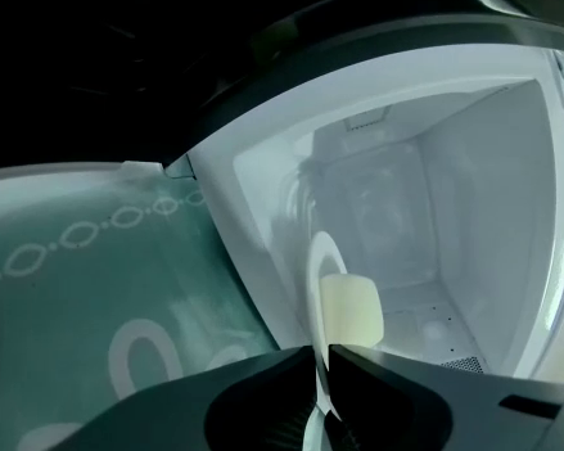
lens-to-point at <289, 244> distance ... 143 millimeters
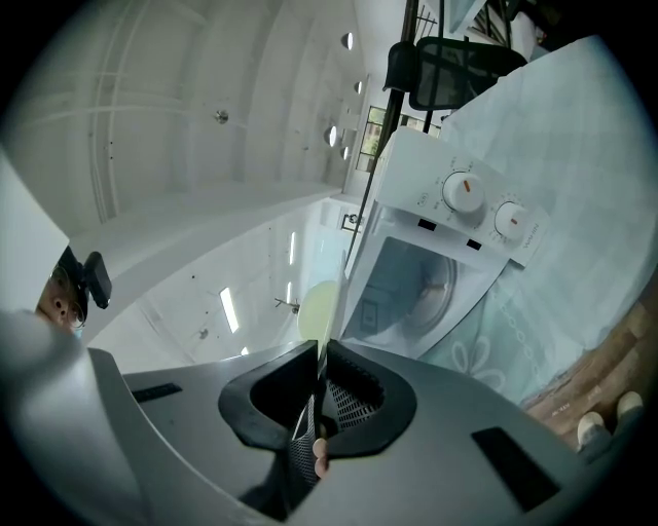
lens-to-control knobs at <465, 190> distance ... 108 millimeters
